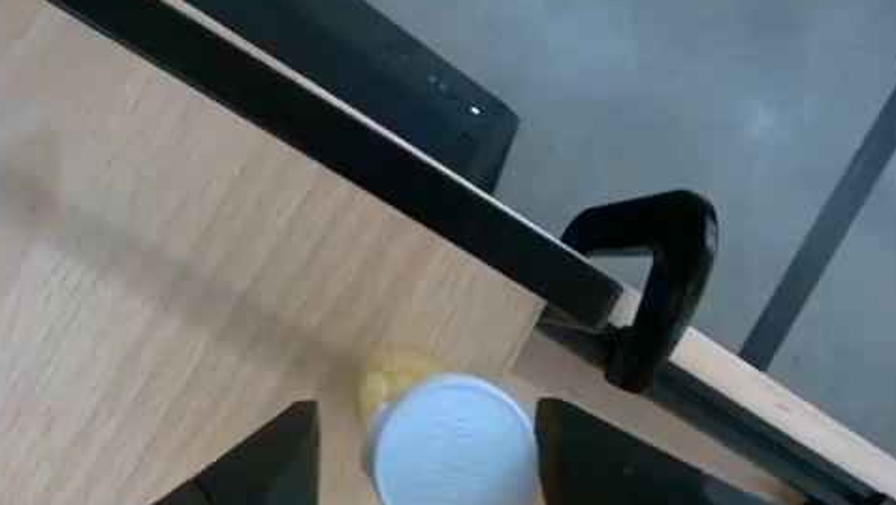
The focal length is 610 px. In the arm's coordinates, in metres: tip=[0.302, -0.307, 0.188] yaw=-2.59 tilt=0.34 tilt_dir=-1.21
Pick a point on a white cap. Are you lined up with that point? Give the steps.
White cap: at (452, 458)
Spot straight below the gripper: (438, 421)
Offset right in the picture ≈ -0.001 m
Offset up in the picture ≈ -0.003 m
Picture right, in the arm's axes = (cos(yaw), sin(yaw)) = (cos(-2.59), sin(-2.59)) = (-0.852, -0.524)
Picture up, in the arm's axes = (-sin(yaw), cos(yaw)) = (0.524, -0.852)
Move = offset right × picture right + offset up × picture up = -0.001 × (-0.852, -0.524) + (-0.003) × (0.524, -0.852) = (-0.001, 0.003) m
Goal = tip + move = (0.302, -0.307) + (-0.001, 0.003) = (0.301, -0.304) m
Distance to move = √((-0.001)² + 0.003²) = 0.003 m
Lined up (within 0.02 m)? 0.003 < 0.02, so yes
